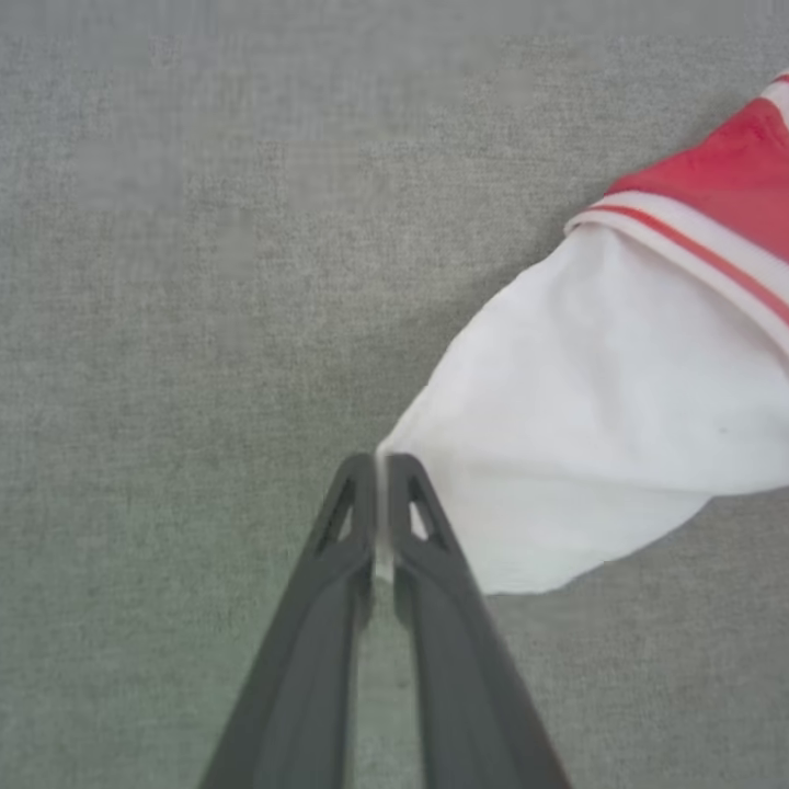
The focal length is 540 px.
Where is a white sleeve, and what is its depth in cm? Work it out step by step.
Location: (609, 407)
Endpoints: (499, 293), (673, 527)
Apparent size = sqrt((673 - 499)^2 + (527 - 293)^2) = 292 px
True size: about 6.8 cm
Depth = focal length * true size / apparent size = 540 * 6.8 / 292 = 12.6 cm
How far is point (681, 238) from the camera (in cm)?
12.6
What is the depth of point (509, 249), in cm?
16.4
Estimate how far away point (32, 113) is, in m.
0.17
